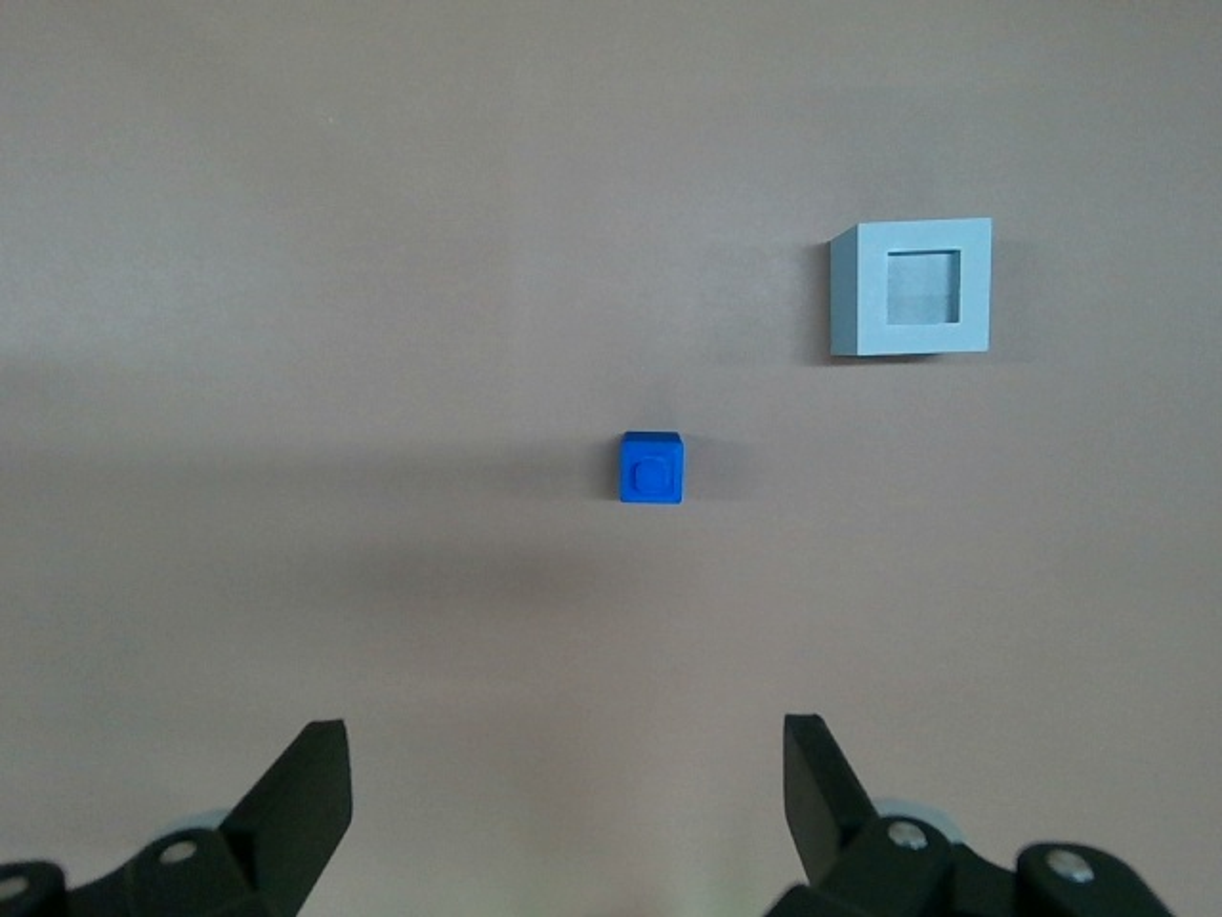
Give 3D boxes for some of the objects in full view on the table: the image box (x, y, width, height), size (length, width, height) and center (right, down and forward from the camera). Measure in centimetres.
1. blue cube: [831, 218, 162, 137]; [9.9, 8.9, 8.1]; [21.4, -12.3, 54.1] cm
2. blue cube: [621, 432, 63, 72]; [4.8, 4.2, 8.1]; [3.1, 0.4, 56.8] cm

